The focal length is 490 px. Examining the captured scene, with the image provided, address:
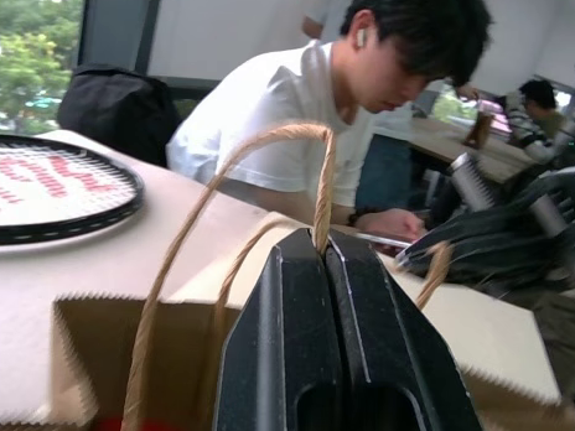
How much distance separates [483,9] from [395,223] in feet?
1.225

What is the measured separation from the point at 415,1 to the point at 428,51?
2.91 inches

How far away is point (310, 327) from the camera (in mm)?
65

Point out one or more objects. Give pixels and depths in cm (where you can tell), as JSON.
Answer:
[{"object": "twine handle", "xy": [325, 191], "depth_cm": 10.9}, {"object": "person", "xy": [357, 108]}]

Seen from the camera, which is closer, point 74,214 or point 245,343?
point 245,343

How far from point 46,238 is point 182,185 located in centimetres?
28.0

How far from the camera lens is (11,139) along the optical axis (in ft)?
1.951

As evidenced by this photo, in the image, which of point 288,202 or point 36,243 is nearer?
point 36,243

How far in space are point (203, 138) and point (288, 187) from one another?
18.6cm

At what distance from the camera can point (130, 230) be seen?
525 millimetres

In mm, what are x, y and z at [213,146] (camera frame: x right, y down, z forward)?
(-130, -120, 855)

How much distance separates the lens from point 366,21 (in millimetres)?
783

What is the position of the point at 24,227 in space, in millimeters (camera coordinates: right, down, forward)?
(-232, 11, 422)

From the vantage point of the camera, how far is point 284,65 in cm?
81.9

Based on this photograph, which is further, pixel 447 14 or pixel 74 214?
pixel 447 14

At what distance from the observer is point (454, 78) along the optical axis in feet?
2.552

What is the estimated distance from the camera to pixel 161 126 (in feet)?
3.031

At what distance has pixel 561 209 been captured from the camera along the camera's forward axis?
215 millimetres
